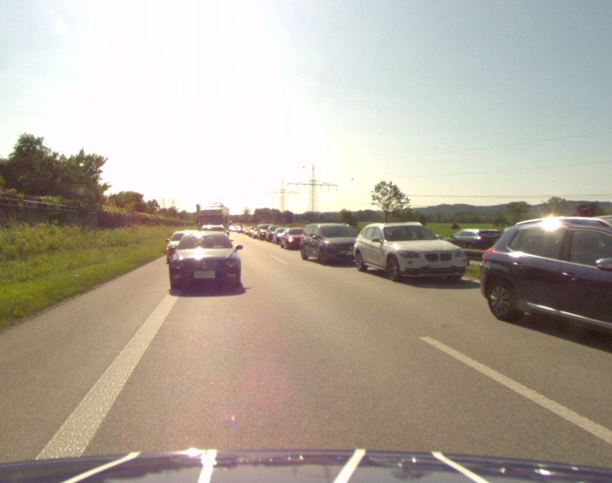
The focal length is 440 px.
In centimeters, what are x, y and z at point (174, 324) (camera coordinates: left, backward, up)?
(230, -730, -144)

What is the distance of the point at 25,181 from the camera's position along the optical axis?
22753mm

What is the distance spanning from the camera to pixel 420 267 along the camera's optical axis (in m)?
11.6

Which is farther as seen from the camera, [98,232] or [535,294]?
[98,232]

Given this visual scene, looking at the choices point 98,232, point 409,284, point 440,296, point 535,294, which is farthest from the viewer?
point 98,232

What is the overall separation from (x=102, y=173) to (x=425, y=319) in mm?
29061

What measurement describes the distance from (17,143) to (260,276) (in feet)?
56.2

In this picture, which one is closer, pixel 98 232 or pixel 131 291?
pixel 131 291

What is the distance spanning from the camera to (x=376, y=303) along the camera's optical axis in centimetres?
958

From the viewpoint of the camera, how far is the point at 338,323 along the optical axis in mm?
7739

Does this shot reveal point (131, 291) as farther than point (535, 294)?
Yes

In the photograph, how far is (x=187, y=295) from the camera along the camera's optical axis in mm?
10375

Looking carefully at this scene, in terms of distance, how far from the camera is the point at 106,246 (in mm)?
24841

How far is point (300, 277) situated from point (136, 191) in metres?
45.5

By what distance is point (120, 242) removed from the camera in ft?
92.8

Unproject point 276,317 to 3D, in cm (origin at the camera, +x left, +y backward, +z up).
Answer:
(59, -805, -138)

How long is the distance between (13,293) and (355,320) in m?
8.57

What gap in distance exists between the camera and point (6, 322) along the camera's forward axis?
22.8 feet

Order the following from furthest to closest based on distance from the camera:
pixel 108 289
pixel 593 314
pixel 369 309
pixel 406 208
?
pixel 406 208, pixel 108 289, pixel 369 309, pixel 593 314

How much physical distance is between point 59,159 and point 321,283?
67.3 feet

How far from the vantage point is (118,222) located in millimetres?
34437

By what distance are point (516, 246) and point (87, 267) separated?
15225 millimetres

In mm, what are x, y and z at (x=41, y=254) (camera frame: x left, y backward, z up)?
(10433, -15544, -548)
